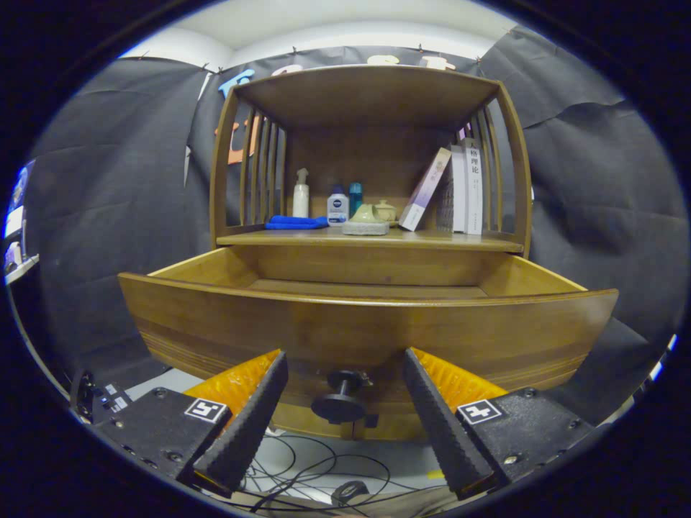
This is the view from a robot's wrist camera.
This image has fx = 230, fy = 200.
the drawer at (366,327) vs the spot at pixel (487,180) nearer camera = The drawer at (366,327)
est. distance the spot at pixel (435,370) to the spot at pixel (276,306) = 106 mm
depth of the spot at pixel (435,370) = 110 mm
